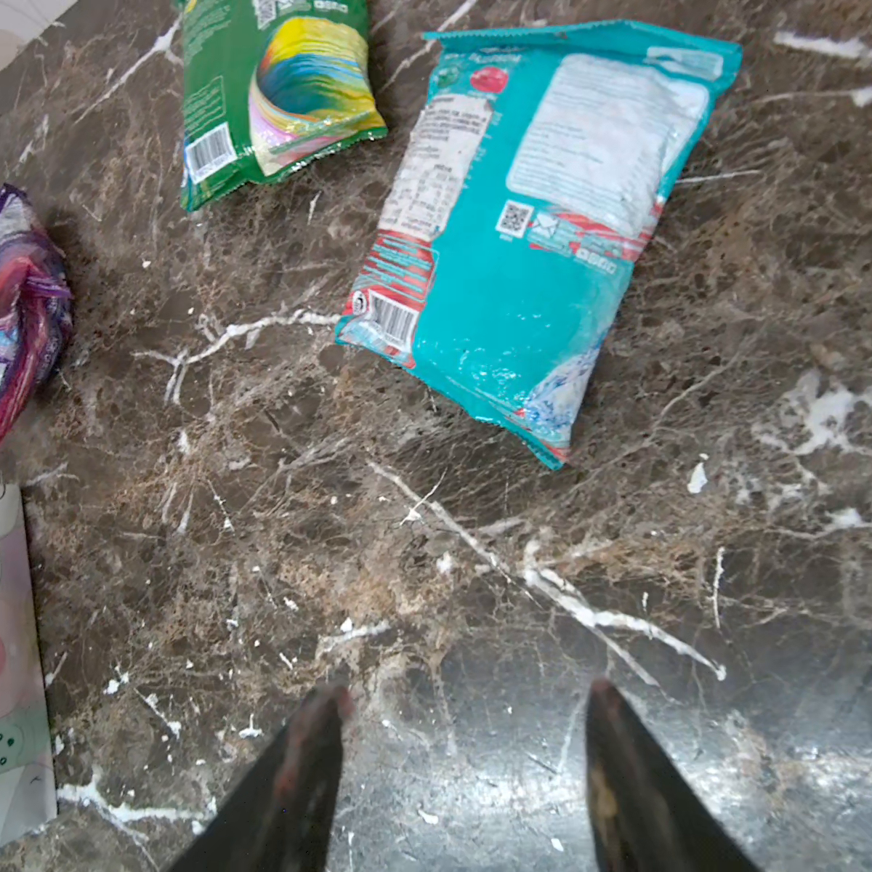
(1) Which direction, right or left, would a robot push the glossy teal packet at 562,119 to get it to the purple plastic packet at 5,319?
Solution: left
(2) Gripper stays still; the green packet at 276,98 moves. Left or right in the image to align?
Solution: right
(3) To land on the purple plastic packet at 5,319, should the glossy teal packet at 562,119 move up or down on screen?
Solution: down
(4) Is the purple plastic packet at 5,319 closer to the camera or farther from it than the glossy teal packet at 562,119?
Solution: farther
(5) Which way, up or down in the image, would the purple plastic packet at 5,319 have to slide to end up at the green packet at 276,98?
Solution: up
